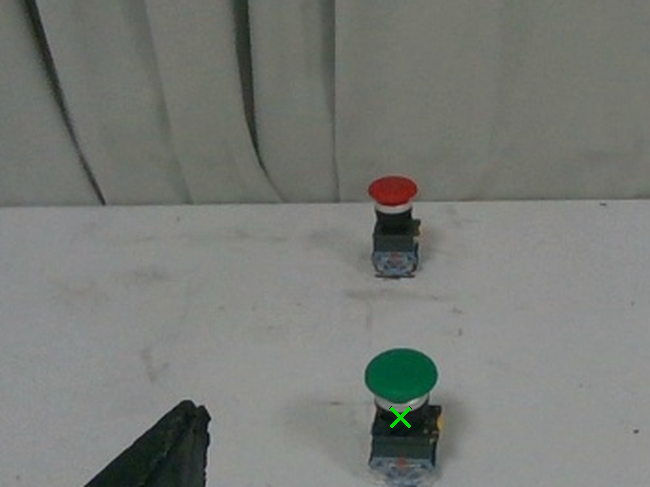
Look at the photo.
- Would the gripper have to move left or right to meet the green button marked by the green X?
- Left.
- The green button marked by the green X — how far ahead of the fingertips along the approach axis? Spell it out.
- Two hundred eleven millimetres.
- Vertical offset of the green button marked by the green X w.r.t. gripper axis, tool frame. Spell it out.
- Down: two hundred four millimetres.
